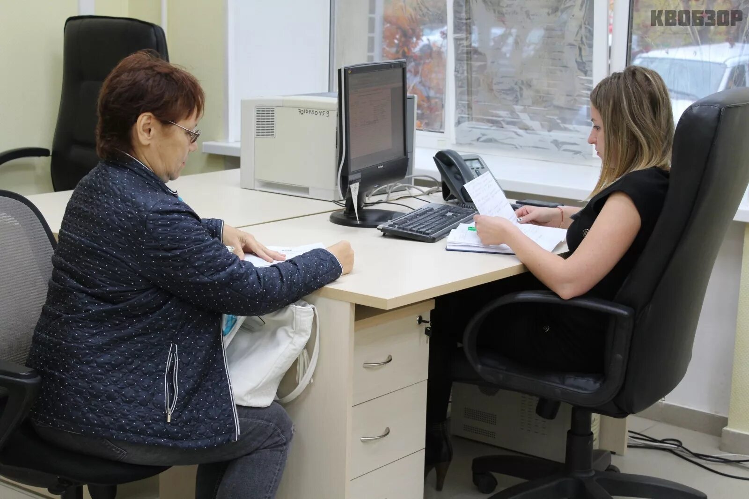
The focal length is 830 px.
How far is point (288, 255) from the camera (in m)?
1.855
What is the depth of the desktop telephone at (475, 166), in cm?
254.7
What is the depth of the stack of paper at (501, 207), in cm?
213.1
